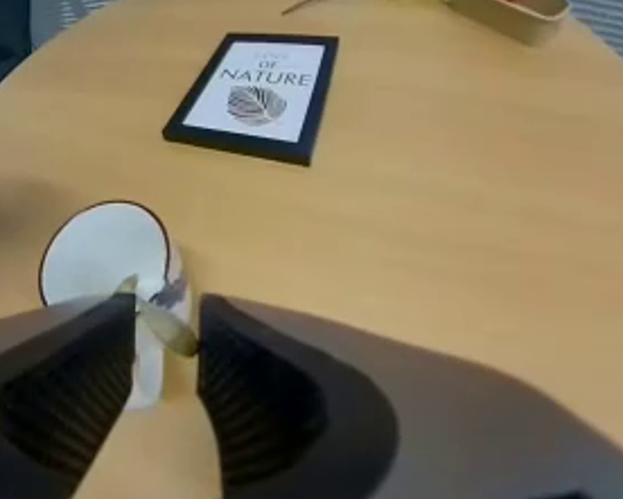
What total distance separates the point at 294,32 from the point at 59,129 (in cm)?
34.4

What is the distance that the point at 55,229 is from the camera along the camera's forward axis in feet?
0.855

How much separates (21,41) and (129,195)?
866 mm

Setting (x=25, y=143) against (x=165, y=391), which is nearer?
(x=165, y=391)

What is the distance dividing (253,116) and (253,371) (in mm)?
283

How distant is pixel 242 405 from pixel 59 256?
0.449ft

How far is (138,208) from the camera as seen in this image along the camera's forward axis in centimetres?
17.3

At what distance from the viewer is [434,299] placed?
0.261 meters

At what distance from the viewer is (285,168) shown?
30.7 centimetres

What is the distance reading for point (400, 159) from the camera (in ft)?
1.033

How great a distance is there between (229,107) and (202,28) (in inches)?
8.39

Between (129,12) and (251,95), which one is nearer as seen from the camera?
(251,95)

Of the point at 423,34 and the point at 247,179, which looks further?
the point at 423,34

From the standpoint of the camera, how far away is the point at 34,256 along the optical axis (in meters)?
0.246

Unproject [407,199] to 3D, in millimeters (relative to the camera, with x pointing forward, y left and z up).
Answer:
(296, -79, 37)

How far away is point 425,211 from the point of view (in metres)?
0.292

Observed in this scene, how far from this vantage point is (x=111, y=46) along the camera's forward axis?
407 millimetres

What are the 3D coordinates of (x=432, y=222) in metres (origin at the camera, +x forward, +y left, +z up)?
(0.288, -0.095, 0.018)

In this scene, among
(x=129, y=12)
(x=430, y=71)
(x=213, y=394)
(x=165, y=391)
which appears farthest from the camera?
(x=129, y=12)

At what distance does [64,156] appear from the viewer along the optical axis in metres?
0.301

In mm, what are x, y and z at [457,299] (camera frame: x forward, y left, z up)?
(262, -102, -37)

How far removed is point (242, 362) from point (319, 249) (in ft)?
0.587

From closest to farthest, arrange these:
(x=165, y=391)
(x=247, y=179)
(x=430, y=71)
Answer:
(x=165, y=391)
(x=247, y=179)
(x=430, y=71)
